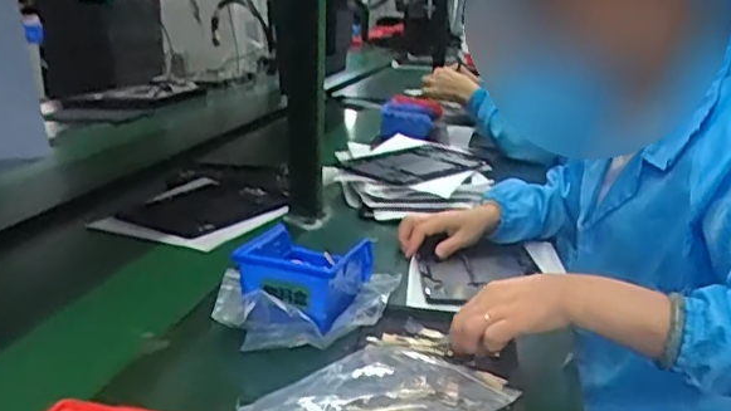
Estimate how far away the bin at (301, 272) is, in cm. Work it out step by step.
Edge pixels: (242, 244), (353, 300)
Actual size ≈ 13.3 cm
Size in pixels = √((353 - 242)² + (300 - 244)²) = 124 px
Focal length ≈ 730 px
Depth = focal length × actual size / size in pixels = 730 × 13.3 / 124 = 78.3 cm
